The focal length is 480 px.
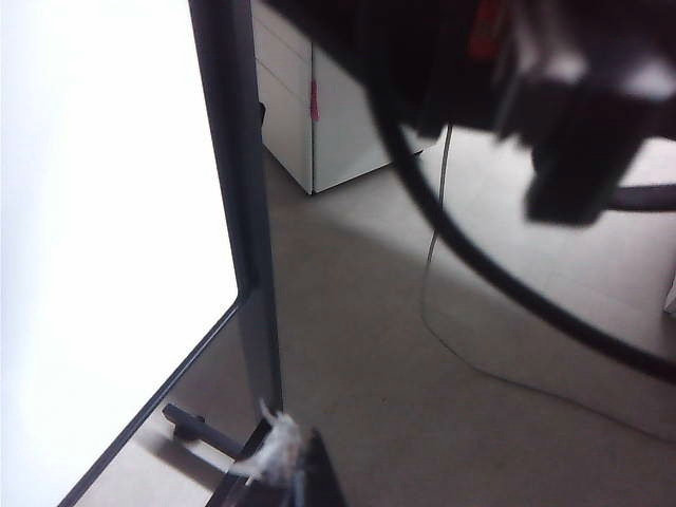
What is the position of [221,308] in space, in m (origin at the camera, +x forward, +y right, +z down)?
(0.414, -0.108, 0.047)

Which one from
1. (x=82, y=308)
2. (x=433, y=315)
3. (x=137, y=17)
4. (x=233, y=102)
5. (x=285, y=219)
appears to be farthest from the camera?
(x=285, y=219)

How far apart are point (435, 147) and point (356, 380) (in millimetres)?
935

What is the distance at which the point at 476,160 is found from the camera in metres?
1.63

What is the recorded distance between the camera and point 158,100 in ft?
0.87

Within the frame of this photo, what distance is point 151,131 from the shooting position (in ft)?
0.89

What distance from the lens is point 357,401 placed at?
103.6cm

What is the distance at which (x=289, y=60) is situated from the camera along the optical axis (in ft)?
3.95

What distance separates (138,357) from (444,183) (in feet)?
4.36

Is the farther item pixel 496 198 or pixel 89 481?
pixel 496 198

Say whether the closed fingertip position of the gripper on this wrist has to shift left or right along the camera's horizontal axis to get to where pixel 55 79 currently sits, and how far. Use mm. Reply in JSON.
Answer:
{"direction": "left", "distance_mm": 117}

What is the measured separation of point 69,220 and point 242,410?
33.15 inches

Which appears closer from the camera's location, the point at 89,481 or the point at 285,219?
the point at 89,481

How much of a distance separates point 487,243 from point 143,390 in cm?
116.9

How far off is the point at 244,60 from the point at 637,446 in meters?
1.11

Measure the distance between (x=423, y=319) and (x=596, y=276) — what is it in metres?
0.52

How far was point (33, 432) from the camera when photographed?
272 millimetres

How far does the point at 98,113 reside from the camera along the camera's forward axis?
0.23 metres

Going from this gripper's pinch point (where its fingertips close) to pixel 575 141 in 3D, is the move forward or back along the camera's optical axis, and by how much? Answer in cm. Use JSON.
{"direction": "back", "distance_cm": 4.3}

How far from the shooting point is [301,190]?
1.48 meters

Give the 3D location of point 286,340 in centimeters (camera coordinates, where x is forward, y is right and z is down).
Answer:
(112.3, -14.1, 20.2)

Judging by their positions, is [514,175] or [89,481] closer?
[89,481]

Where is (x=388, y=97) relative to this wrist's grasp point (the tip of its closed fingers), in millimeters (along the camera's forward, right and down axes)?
(13, 19, -73)

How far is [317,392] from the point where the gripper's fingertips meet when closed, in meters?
0.99

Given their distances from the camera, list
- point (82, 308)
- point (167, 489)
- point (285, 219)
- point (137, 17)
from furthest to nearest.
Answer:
point (285, 219), point (167, 489), point (82, 308), point (137, 17)

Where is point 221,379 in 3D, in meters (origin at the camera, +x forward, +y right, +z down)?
(1.049, -0.274, 0.273)

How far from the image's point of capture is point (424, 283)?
1263mm
